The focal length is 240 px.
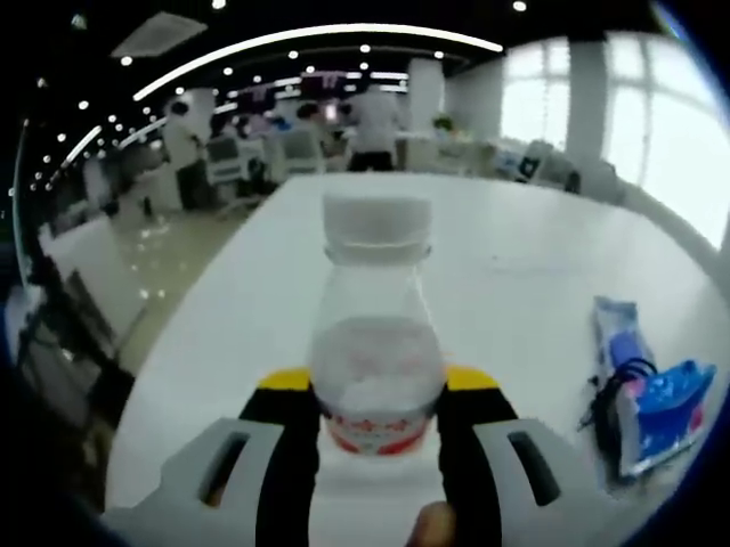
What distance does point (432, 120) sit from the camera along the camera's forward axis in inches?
111.93

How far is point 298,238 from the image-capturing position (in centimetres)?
40.6

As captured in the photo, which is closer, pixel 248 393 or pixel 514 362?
pixel 248 393

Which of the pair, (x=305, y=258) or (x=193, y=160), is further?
(x=193, y=160)

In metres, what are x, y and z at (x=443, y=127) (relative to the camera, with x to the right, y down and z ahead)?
(0.938, -1.926, 2.845)

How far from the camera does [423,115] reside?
434.7cm

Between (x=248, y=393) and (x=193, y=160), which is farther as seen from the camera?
(x=193, y=160)

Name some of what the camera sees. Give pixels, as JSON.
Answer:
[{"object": "wrapper", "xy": [666, 408]}, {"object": "clear water bottle", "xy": [376, 341]}, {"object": "pack", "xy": [622, 341]}]

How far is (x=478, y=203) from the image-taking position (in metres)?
0.579

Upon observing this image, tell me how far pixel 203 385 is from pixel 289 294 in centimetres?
15.4

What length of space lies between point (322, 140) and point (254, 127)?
1517 millimetres

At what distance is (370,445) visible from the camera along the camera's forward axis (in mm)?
79

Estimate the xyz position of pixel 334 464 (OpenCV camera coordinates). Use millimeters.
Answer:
(-29, 143, 131)

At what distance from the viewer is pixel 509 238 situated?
1.380 ft

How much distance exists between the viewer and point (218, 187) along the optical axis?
7.836ft

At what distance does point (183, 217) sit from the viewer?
267.6 centimetres

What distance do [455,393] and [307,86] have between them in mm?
3048

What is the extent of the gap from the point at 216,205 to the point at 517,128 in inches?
179.23
